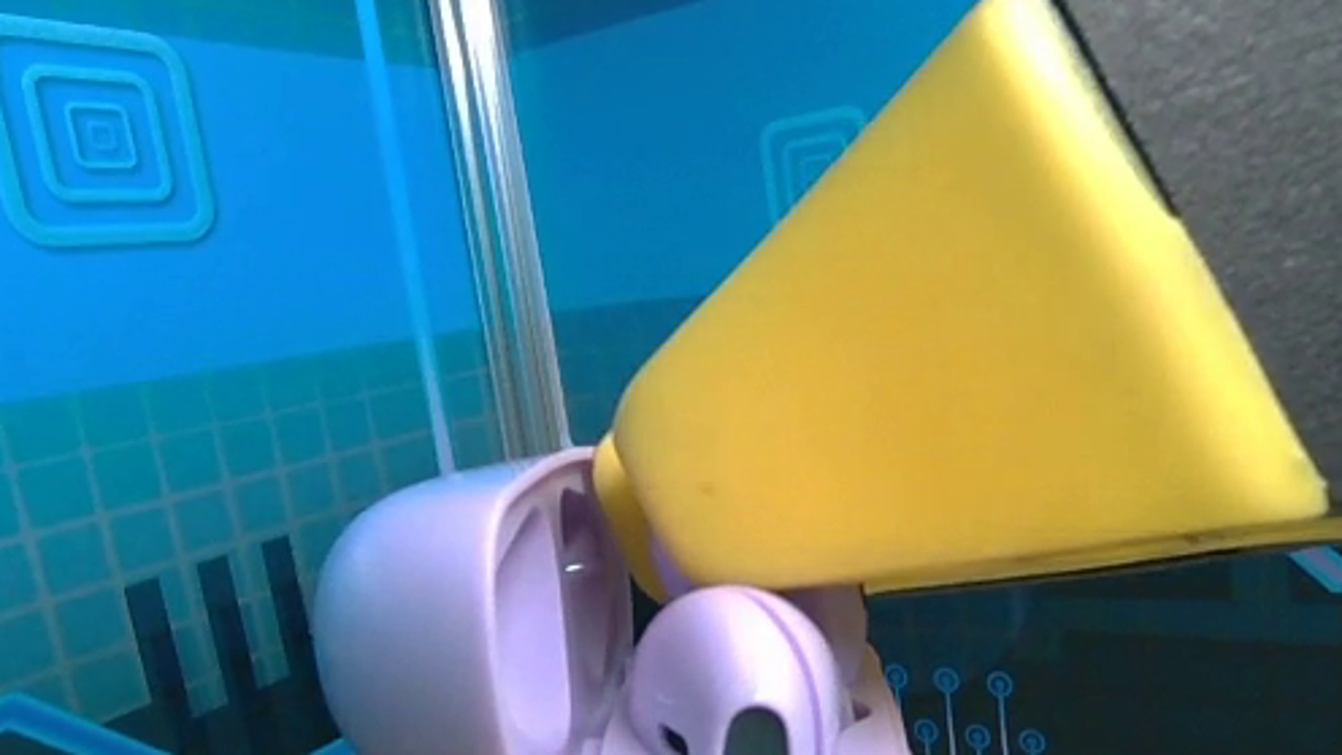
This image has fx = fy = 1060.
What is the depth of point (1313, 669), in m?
0.60
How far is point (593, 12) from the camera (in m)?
0.73
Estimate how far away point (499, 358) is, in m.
0.80
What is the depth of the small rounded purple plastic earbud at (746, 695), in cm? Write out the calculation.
Physical span ≈ 1.2 cm
Edges: (634, 663), (842, 723)
Apparent span = √((842 − 634)² + (723 − 663)²) = 216 px
Distance from the camera = focal length × physical span / apparent span = 1060 × 1.2 / 216 = 5.9 cm
